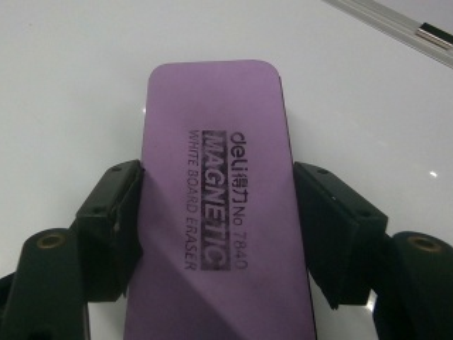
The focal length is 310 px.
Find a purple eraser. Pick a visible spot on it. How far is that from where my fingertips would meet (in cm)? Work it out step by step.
Where the fingertips would meet: pixel (209, 187), depth ~ 11.2 cm
Purple eraser: pixel (220, 282), depth ~ 7.6 cm
Ahead = object depth - fingertip depth = 7.6 - 11.2 = -3.6 cm
Right of the fingertips ~ 0.0 cm
Down from the fingertips ~ 2.1 cm
Total distance = sqrt(ahead**2 + right**2 + down**2) = sqrt((-3.6)**2 + 0.0**2 + 2.1**2) = 4.2 cm
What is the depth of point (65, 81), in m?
0.15
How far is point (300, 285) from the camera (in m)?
0.07
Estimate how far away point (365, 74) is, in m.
0.15
